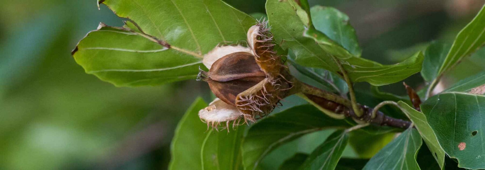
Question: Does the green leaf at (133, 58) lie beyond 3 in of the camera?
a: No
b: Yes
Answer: b

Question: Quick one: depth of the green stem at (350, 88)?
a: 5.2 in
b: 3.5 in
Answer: a

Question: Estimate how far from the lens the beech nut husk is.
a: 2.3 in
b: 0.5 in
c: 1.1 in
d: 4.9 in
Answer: d

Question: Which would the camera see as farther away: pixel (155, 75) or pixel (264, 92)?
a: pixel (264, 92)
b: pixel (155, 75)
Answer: b

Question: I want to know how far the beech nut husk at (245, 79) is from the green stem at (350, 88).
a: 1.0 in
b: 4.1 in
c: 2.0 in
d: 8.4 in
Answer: a

